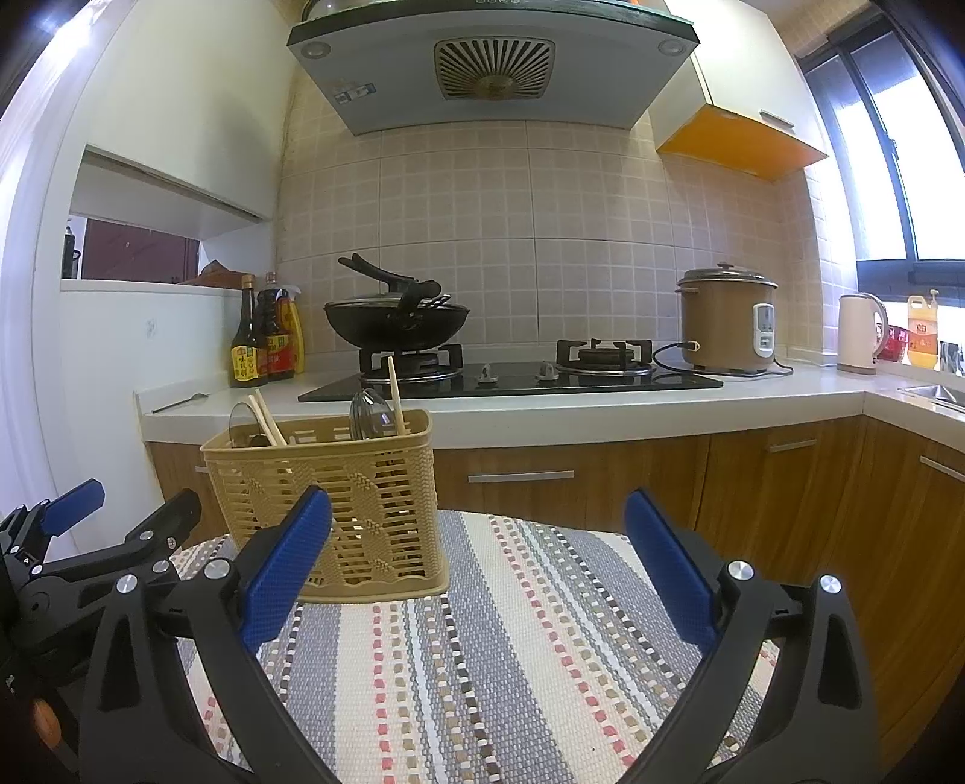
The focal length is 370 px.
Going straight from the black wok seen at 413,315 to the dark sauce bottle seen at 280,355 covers 47 cm.
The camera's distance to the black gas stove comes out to 73 cm.
